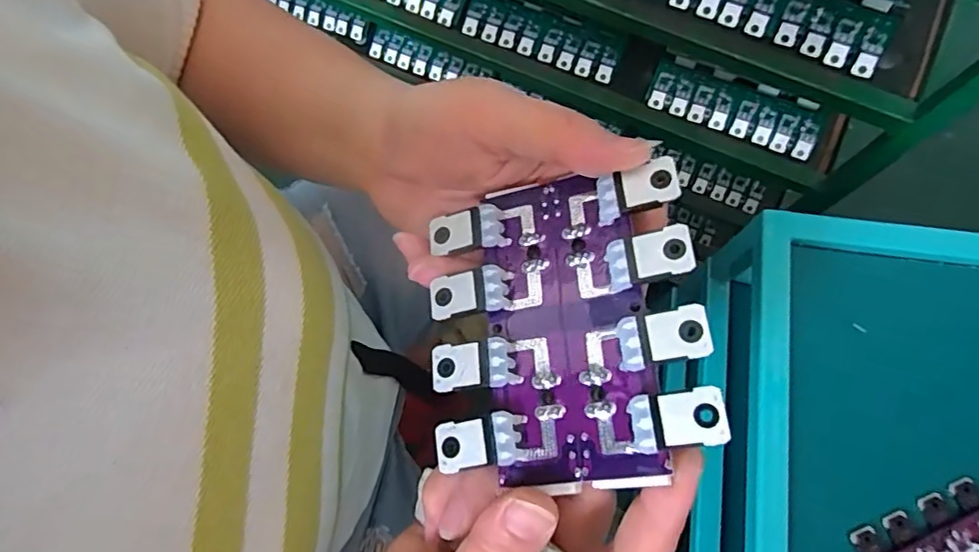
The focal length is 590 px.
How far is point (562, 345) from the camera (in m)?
0.186
